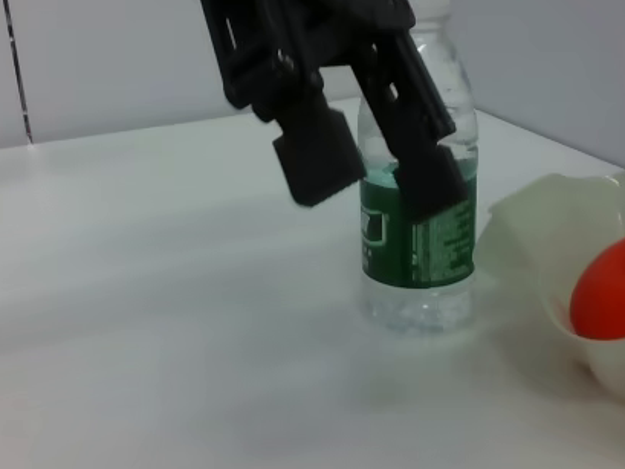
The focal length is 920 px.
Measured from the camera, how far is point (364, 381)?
440 millimetres

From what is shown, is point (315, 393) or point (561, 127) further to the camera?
point (561, 127)

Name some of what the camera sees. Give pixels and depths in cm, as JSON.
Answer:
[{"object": "bottle", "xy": [420, 254], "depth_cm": 45.3}]

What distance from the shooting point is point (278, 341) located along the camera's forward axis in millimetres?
479

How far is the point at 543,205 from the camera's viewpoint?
0.501 metres

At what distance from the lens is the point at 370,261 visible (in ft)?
1.548

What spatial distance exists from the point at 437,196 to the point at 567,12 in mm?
443

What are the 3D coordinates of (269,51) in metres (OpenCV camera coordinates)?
(-0.013, -0.057, 0.286)

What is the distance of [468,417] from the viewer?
40.7cm

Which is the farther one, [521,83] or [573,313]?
[521,83]

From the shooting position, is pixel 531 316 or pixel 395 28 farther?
pixel 531 316

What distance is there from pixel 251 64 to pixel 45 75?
23.70 inches

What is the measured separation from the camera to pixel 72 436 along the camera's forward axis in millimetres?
410

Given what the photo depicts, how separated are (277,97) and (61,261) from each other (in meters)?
0.335

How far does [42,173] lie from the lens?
75.7 centimetres

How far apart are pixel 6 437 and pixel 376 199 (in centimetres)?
20.0

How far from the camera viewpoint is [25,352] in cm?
48.2

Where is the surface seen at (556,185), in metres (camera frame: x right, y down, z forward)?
(0.135, -0.027, 0.508)
